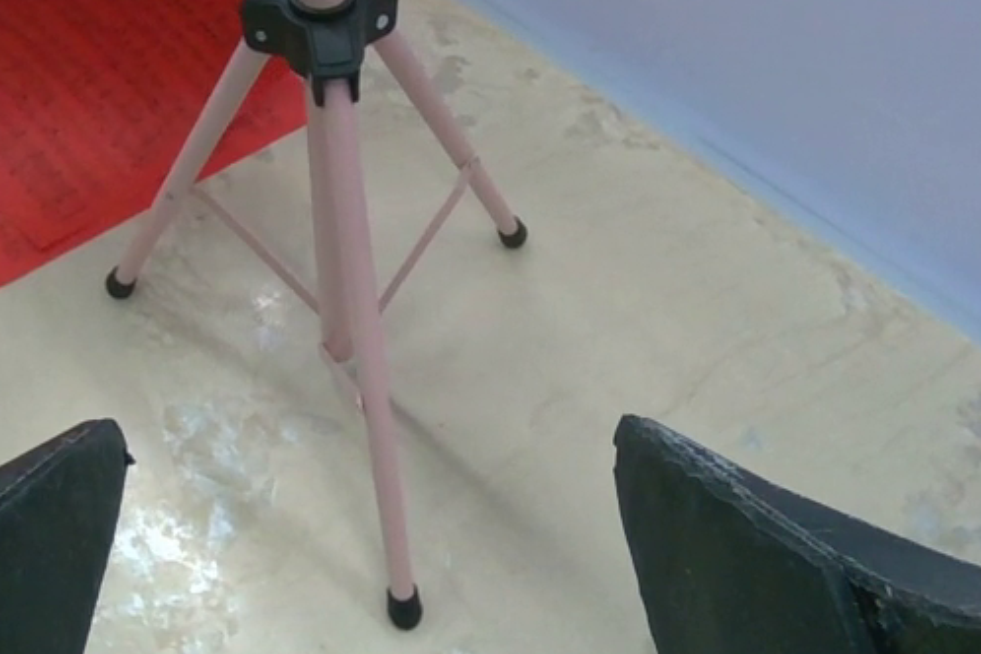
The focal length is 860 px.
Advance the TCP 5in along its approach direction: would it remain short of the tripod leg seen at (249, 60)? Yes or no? Yes
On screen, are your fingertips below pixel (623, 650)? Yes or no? No
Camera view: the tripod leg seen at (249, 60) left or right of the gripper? Left
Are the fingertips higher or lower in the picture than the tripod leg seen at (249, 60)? Lower
